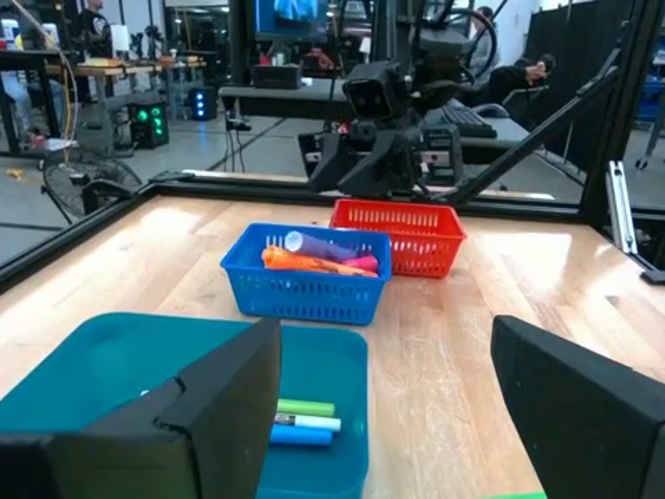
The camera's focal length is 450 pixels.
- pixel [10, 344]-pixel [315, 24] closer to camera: pixel [10, 344]
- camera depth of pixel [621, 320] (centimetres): 44.4
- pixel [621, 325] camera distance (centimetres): 43.8
